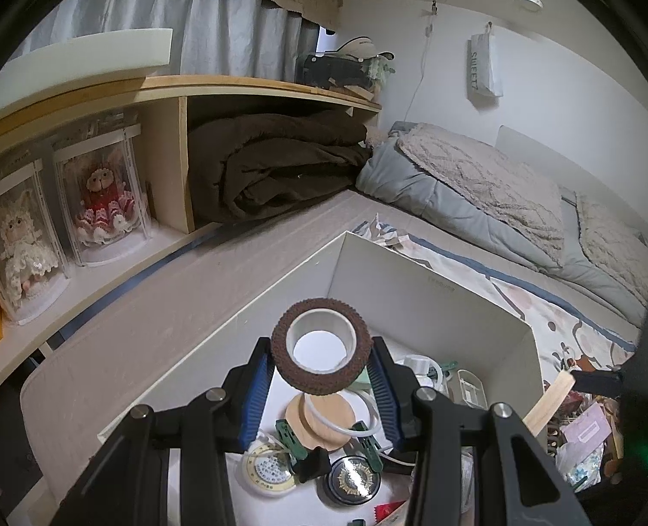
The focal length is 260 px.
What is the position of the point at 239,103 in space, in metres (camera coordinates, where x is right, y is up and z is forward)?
(-0.176, 0.342, 0.467)

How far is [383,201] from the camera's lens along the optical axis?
799 mm

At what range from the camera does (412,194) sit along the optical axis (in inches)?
29.21

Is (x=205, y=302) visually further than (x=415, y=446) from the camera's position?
Yes

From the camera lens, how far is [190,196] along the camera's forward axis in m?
0.401

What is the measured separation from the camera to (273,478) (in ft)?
0.500

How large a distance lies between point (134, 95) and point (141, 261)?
0.259 m

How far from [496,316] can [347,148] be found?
59.2 centimetres

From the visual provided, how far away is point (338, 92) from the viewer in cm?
91.6

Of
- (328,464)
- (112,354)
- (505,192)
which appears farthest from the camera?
(505,192)

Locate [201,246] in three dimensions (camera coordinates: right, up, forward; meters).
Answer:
(-0.227, 0.034, 0.454)

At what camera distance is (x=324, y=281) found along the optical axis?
314 millimetres

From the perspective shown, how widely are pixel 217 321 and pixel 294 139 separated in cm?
37.2

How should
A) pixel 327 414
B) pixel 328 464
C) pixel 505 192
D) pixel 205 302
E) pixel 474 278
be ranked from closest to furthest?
pixel 328 464
pixel 327 414
pixel 205 302
pixel 474 278
pixel 505 192

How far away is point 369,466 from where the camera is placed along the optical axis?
0.175m

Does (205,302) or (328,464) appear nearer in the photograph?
(328,464)

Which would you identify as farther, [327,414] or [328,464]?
[327,414]

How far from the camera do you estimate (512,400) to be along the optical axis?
0.645 ft

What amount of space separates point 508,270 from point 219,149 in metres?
0.742

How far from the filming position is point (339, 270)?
332 millimetres

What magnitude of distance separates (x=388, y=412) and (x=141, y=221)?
0.477m

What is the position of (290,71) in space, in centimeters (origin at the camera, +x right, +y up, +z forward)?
(-13.2, 79.5, 87.4)

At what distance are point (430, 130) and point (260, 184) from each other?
2.543 ft
